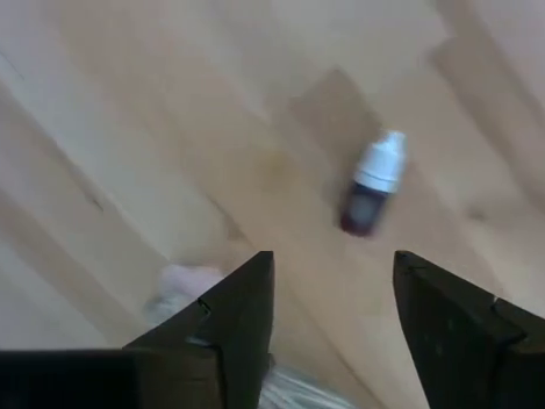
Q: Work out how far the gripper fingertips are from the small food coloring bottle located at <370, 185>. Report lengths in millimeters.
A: 63
